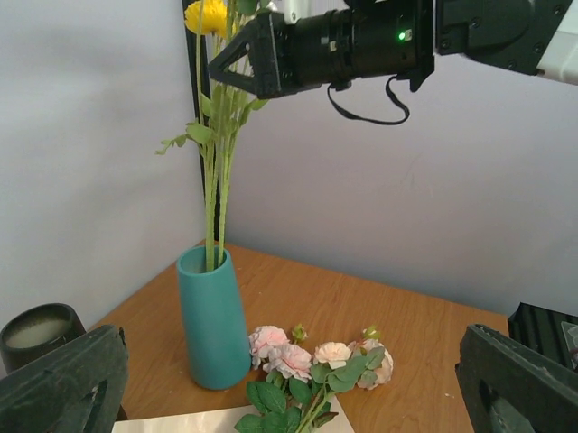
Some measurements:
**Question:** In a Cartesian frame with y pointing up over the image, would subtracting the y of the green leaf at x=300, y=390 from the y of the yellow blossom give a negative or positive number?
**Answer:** positive

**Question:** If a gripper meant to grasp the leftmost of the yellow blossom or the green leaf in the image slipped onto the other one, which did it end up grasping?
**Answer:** the green leaf

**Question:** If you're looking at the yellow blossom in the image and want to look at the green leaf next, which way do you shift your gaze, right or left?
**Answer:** right

